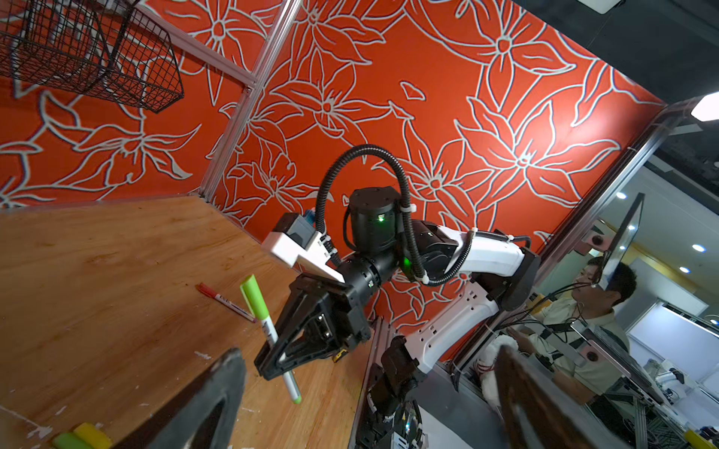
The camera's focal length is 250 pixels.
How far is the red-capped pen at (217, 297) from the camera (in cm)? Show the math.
Real size: about 14.3 cm
Edges: (197, 284), (255, 322)
Apparent size = sqrt((255 - 197)^2 + (322 - 284)^2) = 69 px
Depth = focal length * real size / apparent size = 250 * 14.3 / 69 = 51.8 cm
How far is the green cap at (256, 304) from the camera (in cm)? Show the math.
Real size: about 4.2 cm
Edges: (246, 278), (262, 319)
Apparent size = sqrt((262 - 246)^2 + (319 - 278)^2) = 44 px
Depth = focal length * real size / apparent size = 250 * 4.2 / 44 = 23.9 cm
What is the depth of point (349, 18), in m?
0.745
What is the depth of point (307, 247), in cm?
26.0
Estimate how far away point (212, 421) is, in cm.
7.3
